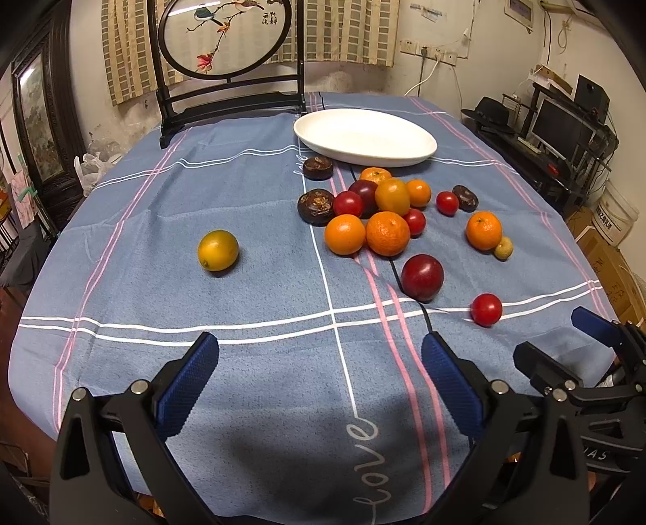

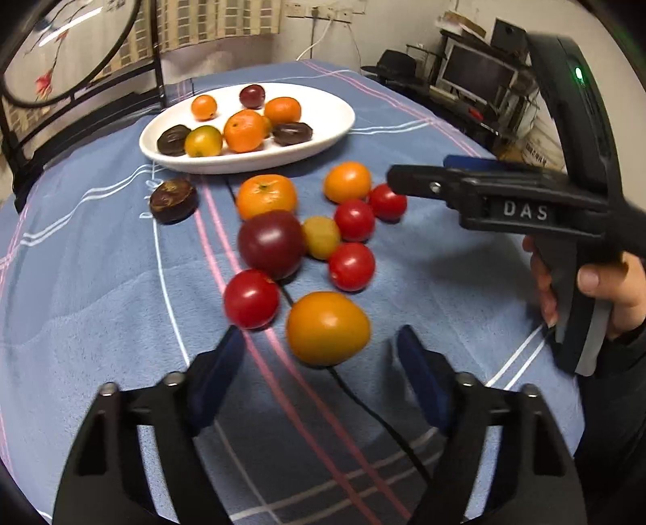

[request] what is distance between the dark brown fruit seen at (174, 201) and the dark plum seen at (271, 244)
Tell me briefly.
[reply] Roughly 9.8 cm.
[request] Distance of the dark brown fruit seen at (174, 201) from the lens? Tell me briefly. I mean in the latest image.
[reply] About 16.1 cm from the camera.
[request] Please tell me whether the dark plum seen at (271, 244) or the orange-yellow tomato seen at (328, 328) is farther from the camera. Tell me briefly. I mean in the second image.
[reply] Probably the dark plum.
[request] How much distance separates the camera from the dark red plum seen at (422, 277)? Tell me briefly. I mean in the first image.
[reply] It's about 18.7 cm away.
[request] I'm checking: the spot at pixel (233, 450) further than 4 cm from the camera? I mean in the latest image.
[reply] Yep
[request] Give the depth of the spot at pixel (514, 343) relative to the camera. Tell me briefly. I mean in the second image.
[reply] Approximately 13.6 cm.
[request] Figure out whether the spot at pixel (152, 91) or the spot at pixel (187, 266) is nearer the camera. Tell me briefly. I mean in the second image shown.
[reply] It's the spot at pixel (187, 266).
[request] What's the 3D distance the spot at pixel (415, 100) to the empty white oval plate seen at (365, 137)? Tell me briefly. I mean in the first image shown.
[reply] Roughly 46.5 cm.
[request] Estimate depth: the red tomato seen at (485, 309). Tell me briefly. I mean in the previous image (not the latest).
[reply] Roughly 17.7 cm.
